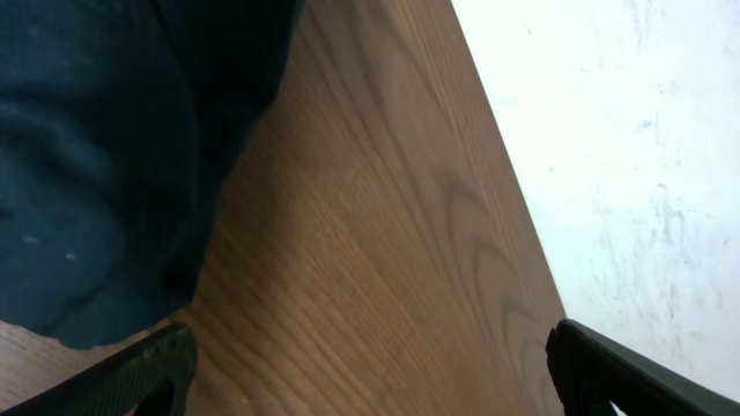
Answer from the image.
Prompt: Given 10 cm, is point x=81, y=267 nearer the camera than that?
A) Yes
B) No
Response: B) No

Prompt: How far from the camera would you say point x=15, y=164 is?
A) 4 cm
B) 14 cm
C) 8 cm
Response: B) 14 cm

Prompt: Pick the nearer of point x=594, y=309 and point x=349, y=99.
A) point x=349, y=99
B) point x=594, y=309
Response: A) point x=349, y=99

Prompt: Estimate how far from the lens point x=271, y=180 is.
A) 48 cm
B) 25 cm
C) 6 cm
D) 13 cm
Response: B) 25 cm

